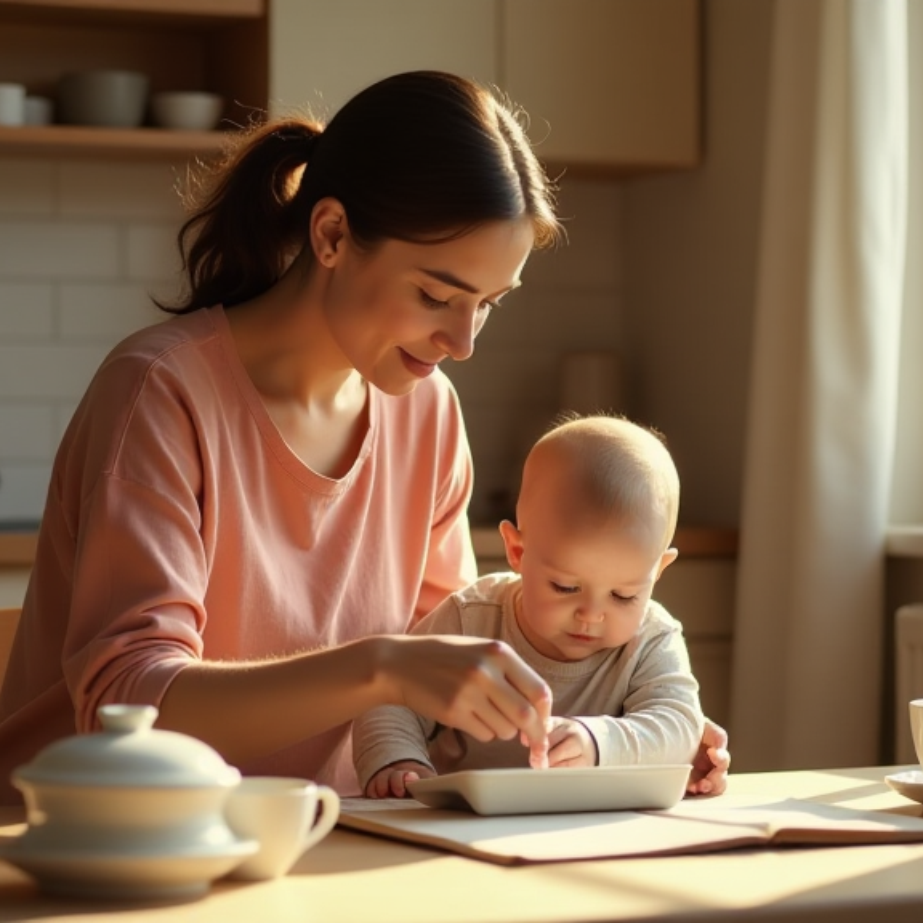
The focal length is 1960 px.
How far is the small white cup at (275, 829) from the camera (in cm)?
127.1
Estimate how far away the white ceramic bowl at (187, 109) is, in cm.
365.0
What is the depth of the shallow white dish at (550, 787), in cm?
154.5
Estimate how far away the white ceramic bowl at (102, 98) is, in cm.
364.1
